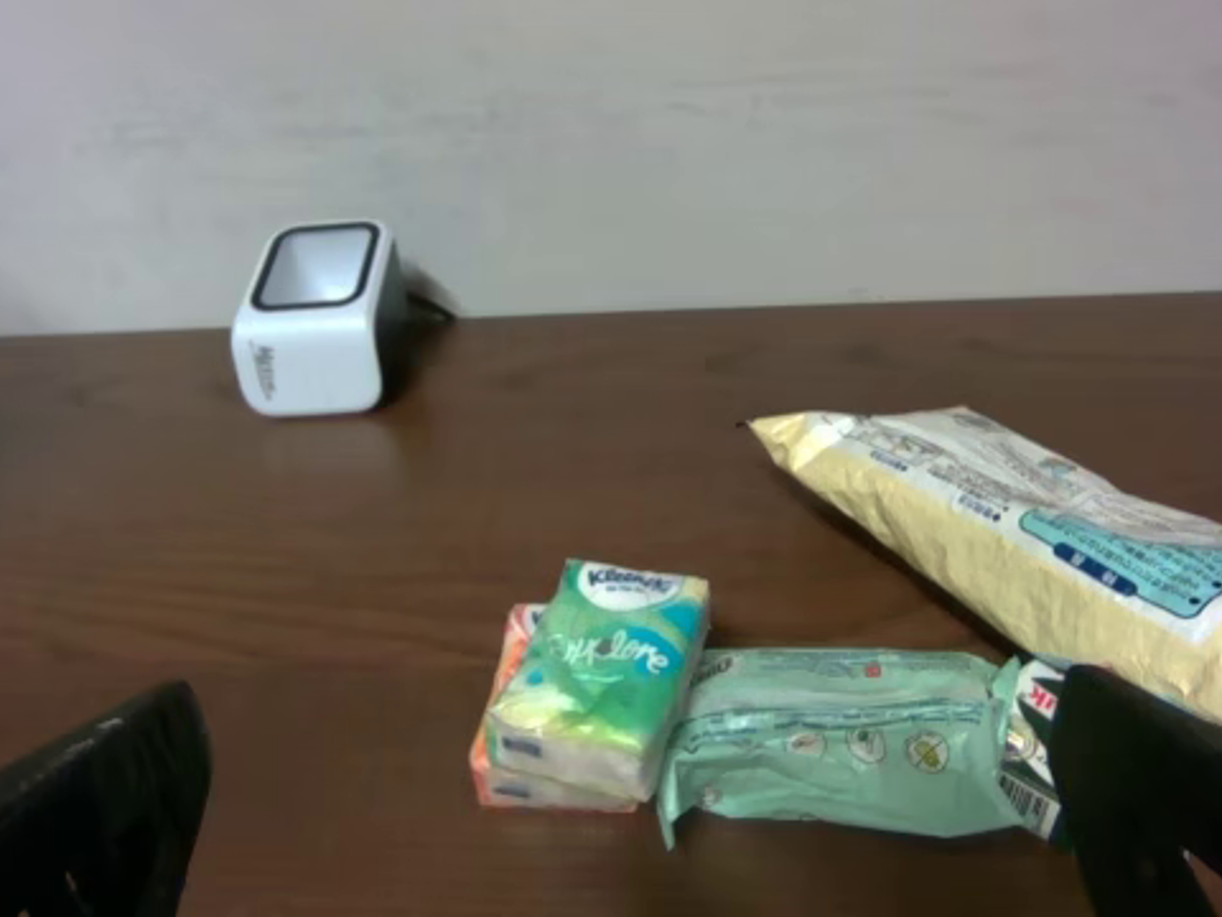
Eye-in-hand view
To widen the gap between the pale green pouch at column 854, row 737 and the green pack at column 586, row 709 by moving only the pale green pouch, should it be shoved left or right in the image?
right

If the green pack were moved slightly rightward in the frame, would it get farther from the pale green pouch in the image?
no

